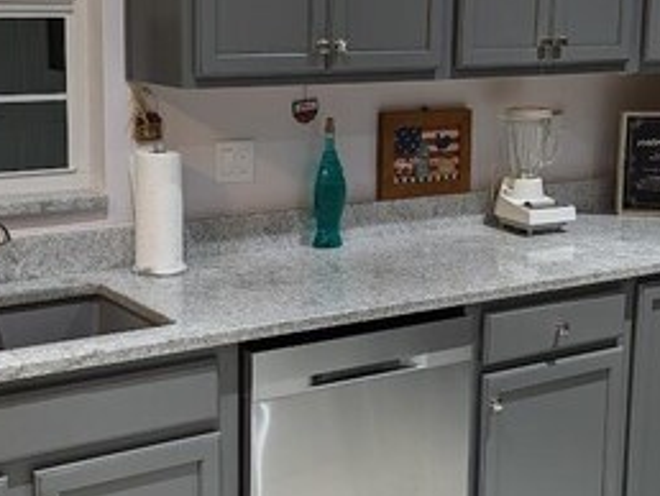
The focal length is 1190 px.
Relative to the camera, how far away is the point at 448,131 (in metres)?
3.57

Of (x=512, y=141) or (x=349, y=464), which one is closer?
(x=349, y=464)

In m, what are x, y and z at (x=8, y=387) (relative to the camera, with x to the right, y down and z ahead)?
(-0.62, 0.27, 2.28)

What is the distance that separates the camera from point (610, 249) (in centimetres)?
338

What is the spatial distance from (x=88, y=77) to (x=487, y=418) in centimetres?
132

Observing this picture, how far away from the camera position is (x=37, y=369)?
226 centimetres

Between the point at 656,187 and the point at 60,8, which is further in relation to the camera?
the point at 656,187

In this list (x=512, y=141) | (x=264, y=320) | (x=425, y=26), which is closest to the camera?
(x=264, y=320)

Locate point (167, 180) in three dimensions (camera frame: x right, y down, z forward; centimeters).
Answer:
(-40, -17, 289)

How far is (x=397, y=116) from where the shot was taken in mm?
3444

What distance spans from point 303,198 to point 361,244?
0.21m

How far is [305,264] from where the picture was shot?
10.2ft

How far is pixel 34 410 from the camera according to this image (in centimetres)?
230

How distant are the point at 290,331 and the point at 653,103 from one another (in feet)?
6.65

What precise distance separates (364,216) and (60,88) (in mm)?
963

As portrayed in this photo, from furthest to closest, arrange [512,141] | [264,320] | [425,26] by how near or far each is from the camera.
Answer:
[512,141]
[425,26]
[264,320]

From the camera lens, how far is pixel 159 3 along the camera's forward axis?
2.81m

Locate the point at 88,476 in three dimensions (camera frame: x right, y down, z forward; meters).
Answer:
(-0.49, 0.46, 2.39)

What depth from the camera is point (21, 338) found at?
9.17 ft

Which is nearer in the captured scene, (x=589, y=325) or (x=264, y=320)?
(x=264, y=320)

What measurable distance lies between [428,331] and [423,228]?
79 centimetres

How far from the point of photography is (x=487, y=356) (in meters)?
2.96

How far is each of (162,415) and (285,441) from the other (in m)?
0.30
